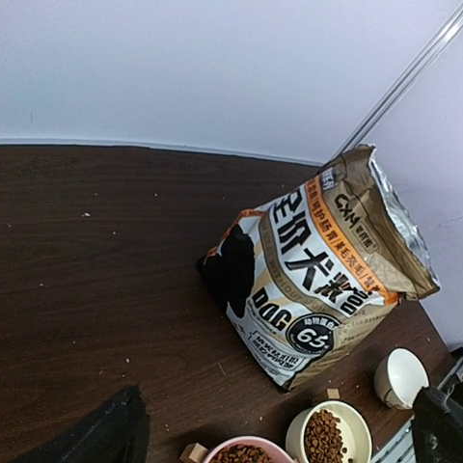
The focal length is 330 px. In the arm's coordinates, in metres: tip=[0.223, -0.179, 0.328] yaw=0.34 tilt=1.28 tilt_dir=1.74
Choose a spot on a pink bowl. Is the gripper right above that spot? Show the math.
Pink bowl: at (259, 441)
Spot straight below the gripper: below the picture
Gap right in the picture ≈ 0.128 m
Gap up in the picture ≈ 0.047 m
Picture right, in the arm's axes = (cos(yaw), sin(yaw)) = (cos(0.34), sin(0.34)) = (0.943, 0.333)
Picture up, in the arm's axes = (-sin(yaw), cos(yaw)) = (-0.333, 0.943)
Move = gap right * picture right + gap up * picture up = 0.128 * (0.943, 0.333) + 0.047 * (-0.333, 0.943) = (0.105, 0.087) m
New position = tip + move = (0.223, -0.179) + (0.105, 0.087) = (0.328, -0.092) m
Distance to move = sqrt(0.105^2 + 0.087^2) = 0.136 m
Lined up (within 0.02 m)? 0.136 >= 0.02, so no
